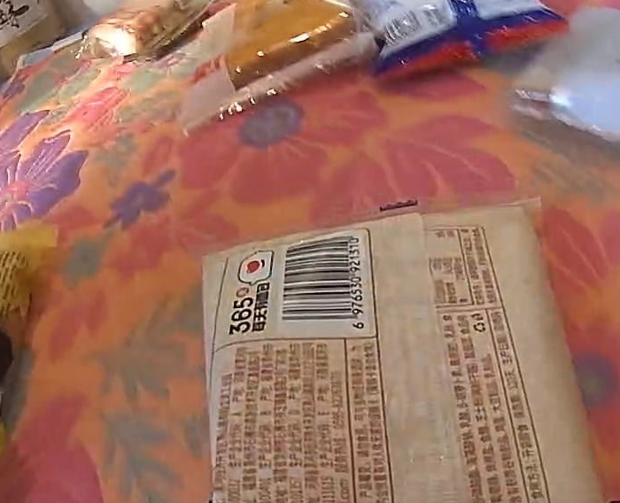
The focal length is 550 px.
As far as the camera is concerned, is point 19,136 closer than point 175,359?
No

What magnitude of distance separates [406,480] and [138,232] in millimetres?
159

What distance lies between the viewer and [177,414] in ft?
0.490

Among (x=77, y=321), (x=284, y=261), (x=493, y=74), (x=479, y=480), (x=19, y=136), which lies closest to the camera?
(x=479, y=480)

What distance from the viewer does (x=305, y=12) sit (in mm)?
262

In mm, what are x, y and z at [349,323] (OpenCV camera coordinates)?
(8, 15, 113)

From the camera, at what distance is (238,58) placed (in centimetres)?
25.6

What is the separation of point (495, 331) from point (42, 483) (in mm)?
140

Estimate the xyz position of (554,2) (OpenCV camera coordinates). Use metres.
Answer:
(0.129, -0.151, 0.270)

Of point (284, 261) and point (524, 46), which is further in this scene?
point (524, 46)

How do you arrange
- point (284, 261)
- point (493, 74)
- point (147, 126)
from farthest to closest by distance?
1. point (147, 126)
2. point (493, 74)
3. point (284, 261)

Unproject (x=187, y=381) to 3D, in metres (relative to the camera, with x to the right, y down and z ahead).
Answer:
(-0.037, 0.037, 0.157)

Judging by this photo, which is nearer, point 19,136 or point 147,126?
point 147,126

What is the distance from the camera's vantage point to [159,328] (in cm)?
17.5

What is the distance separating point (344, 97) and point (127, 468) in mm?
180

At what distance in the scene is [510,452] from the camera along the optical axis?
0.090 meters

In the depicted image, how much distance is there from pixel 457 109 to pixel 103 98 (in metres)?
0.225

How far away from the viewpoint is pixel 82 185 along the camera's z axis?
0.256 metres

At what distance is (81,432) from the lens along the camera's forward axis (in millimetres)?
154

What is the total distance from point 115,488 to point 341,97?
187mm

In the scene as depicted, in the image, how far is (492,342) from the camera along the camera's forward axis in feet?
0.344

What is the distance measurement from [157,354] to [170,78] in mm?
207

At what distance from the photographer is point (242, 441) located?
10.3 cm
